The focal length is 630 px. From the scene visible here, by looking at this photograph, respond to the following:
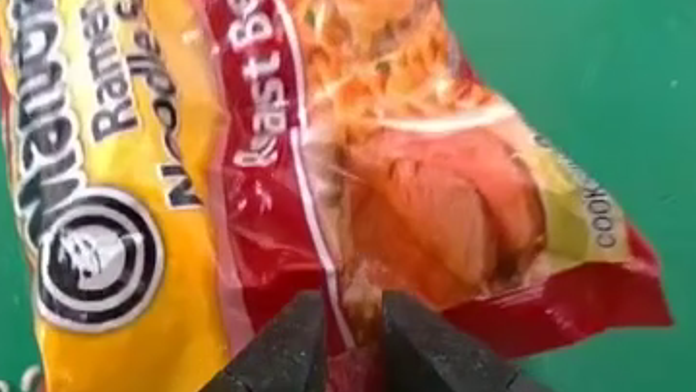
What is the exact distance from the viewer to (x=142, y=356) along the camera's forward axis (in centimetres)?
10.0

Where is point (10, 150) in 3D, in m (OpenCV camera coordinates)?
(-0.065, -0.009, 0.116)

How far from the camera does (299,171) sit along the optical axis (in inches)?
4.25

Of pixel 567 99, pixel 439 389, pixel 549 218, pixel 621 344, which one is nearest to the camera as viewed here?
pixel 439 389

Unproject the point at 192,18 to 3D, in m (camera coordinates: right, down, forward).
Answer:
(-0.031, -0.036, 0.125)

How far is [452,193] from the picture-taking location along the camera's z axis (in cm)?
10.4

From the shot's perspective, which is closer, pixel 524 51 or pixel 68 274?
pixel 68 274

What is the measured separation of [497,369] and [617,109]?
0.352 feet

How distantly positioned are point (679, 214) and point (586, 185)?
5.9cm

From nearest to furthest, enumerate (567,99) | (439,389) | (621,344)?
1. (439,389)
2. (621,344)
3. (567,99)

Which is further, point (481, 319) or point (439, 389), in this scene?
point (481, 319)

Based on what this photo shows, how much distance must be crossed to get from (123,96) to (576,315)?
0.287ft

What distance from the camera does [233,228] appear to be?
0.351 feet

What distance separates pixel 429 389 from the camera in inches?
3.07

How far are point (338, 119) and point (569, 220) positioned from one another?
41 millimetres

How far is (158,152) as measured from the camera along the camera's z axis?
109 mm

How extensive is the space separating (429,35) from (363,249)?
0.044m

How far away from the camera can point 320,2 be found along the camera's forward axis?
12.5 cm

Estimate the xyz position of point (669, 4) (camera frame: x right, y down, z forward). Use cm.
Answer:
(8.7, -5.2, 17.9)

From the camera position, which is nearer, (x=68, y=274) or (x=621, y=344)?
(x=68, y=274)

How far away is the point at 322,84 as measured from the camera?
0.383ft

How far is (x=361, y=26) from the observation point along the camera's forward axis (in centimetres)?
12.3
